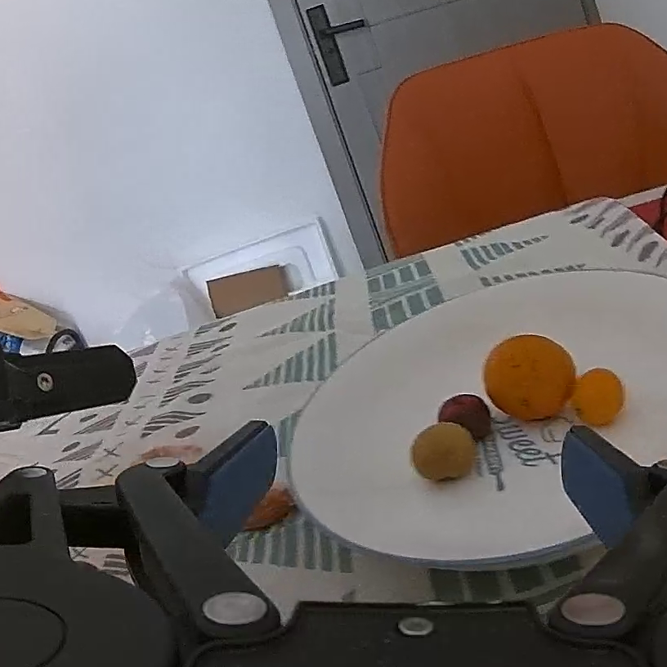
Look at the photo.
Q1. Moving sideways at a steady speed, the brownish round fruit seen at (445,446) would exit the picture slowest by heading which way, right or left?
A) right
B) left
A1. B

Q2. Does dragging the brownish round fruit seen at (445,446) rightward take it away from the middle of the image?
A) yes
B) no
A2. A

